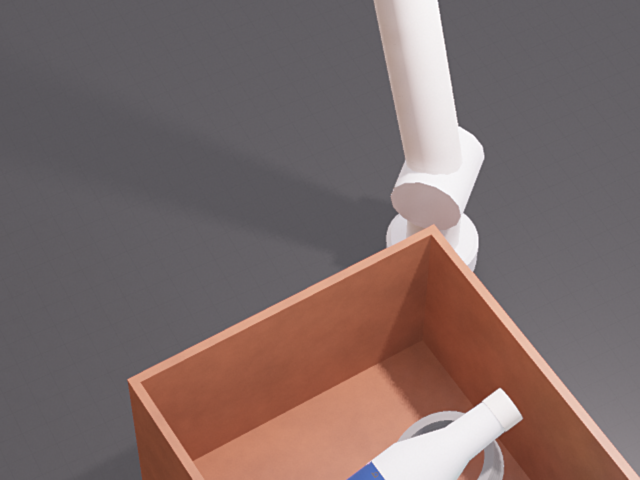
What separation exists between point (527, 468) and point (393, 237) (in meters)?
0.263

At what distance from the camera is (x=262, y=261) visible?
1838 millimetres

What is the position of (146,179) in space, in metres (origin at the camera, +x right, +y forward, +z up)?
(-0.172, 1.896, 0.060)

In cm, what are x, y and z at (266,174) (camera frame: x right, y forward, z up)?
(-5.3, 190.1, 6.5)

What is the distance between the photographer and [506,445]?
1.711 metres

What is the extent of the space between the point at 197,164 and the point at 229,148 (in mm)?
37

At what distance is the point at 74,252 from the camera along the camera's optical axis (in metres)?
1.844

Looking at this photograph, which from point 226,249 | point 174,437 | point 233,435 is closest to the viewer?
point 174,437

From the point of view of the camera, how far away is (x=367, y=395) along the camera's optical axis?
174.7 centimetres

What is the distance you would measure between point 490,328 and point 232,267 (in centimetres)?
31.4

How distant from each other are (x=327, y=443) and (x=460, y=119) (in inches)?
15.85

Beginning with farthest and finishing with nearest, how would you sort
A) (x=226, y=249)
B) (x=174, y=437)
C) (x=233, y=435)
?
(x=226, y=249) → (x=233, y=435) → (x=174, y=437)

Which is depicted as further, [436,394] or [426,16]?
[436,394]

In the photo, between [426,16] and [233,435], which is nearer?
[426,16]

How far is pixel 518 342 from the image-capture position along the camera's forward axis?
158.3 centimetres

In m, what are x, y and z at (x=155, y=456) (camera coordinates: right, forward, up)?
(-0.137, 1.597, -0.181)

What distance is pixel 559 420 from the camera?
5.181ft

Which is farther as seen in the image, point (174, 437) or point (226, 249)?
point (226, 249)

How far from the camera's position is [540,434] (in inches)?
64.14

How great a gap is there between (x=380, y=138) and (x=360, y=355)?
0.928 ft

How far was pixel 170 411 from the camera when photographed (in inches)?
63.80

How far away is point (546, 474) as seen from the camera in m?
1.657

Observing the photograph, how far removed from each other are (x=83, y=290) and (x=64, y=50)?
0.306 meters
